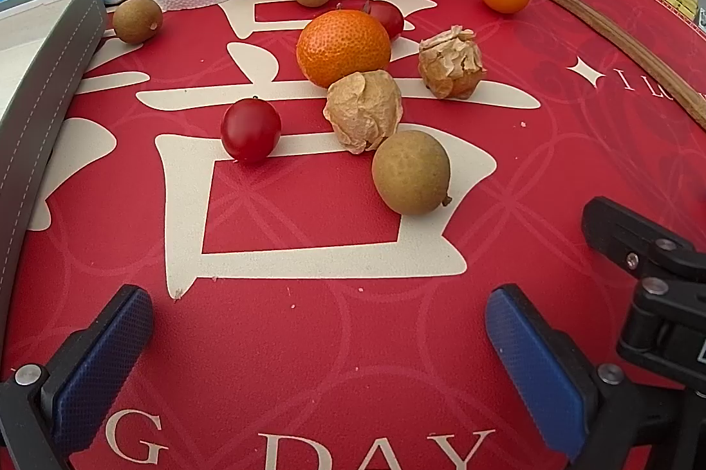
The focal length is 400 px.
From the viewpoint of someone looking back toward the camera, is the mandarin at pixel column 343, row 41 right of the brown round fruit at pixel column 136, row 18? -> No
Looking through the back of a transparency of this image, is the mandarin at pixel column 343, row 41 on the right or left of the brown round fruit at pixel column 136, row 18? -> Left
